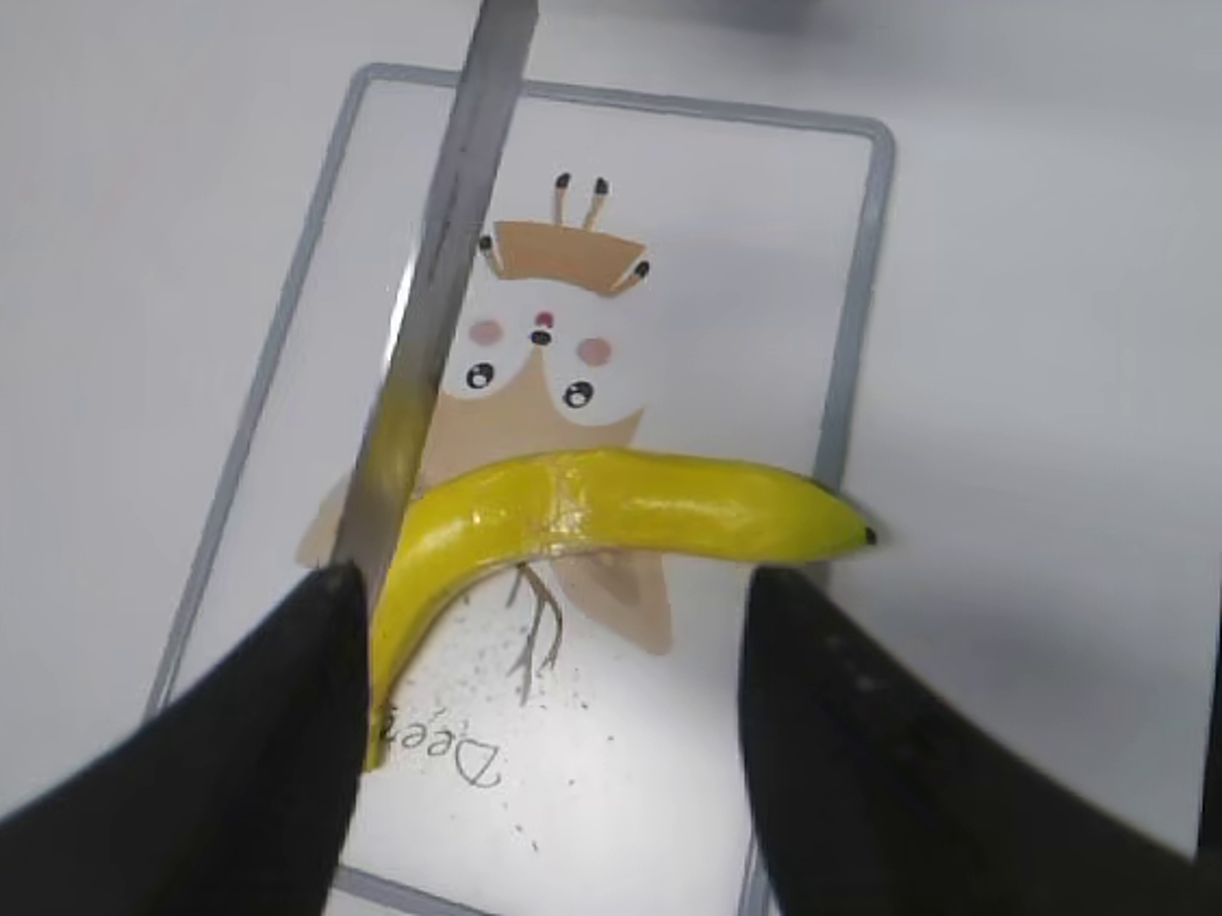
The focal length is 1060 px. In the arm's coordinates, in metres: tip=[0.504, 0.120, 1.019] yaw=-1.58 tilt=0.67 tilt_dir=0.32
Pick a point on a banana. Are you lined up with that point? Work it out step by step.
Banana: pixel (550, 504)
Going straight down, the gripper lands at: (730, 656)
Error right in the picture: about -0.053 m
Error up in the picture: about 0.047 m
Picture right, in the arm's axes = (cos(yaw), sin(yaw)) = (cos(-1.58), sin(-1.58)) = (-0.009, -1.000)
Picture up, in the arm's axes = (-sin(yaw), cos(yaw)) = (1.000, -0.009)
Move = error right * picture right + error up * picture up = -0.053 * (-0.009, -1.000) + 0.047 * (1.000, -0.009) = (0.047, 0.053) m
Target = tip + move = (0.504, 0.120) + (0.047, 0.053) = (0.551, 0.173) m
Length of the move = sqrt(0.047^2 + 0.053^2) = 0.071 m
Lined up (within 0.02 m)? 0.071 >= 0.02, so no
